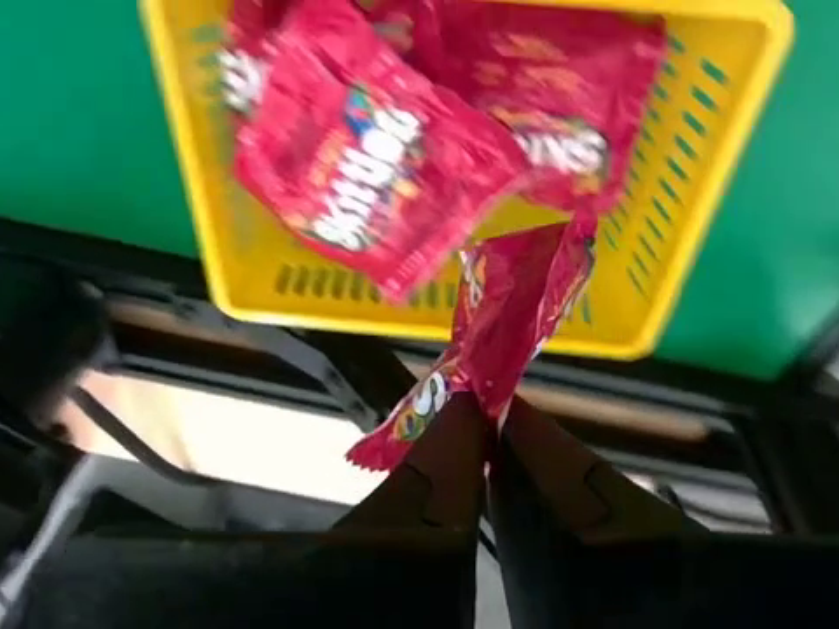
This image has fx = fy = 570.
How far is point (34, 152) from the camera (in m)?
0.23
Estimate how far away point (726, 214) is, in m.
0.22
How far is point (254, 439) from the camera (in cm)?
34.1
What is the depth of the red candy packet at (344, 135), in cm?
16.2
